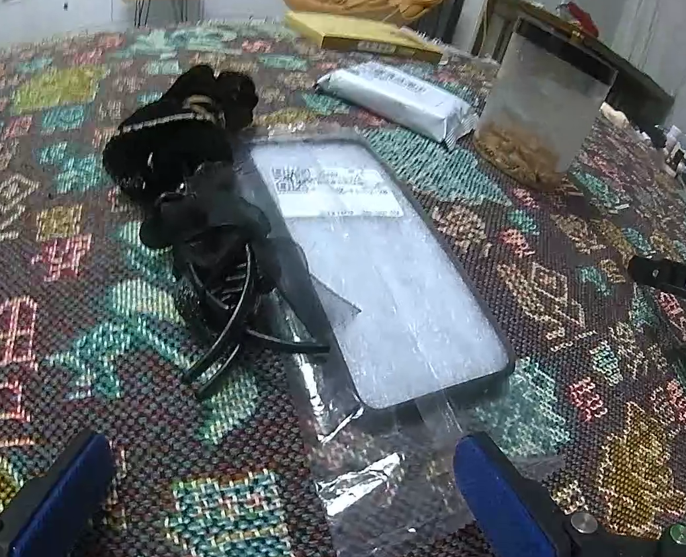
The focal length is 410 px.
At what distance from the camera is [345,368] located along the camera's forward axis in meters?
0.14

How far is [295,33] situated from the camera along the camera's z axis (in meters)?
0.49

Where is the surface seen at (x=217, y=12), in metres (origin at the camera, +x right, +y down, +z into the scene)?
(-0.779, -1.896, 2.326)

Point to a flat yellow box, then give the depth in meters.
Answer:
(360, 34), 0.472 meters

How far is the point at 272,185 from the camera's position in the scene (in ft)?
0.66

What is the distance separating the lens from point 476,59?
671mm

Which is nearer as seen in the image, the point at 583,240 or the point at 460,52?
the point at 583,240

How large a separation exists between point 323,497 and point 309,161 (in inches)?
6.85

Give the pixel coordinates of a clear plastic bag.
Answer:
(379, 497)

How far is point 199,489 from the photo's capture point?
10.5 cm

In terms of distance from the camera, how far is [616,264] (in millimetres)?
274

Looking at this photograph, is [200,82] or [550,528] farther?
[200,82]

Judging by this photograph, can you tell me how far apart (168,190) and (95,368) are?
0.09 meters

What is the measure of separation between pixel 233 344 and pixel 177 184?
8.2 cm

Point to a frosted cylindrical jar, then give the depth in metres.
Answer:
[538, 107], 0.270 metres

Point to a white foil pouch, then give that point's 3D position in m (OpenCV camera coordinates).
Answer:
(400, 97), at (0.050, -0.146, 0.308)

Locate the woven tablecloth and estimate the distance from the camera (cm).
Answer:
[24,326], 12.4 cm

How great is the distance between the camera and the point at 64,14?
1840mm

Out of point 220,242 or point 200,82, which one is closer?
point 220,242

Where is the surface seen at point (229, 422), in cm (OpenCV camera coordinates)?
(-3.6, 4.7, 12.3)

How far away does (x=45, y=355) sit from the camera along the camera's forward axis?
0.390ft
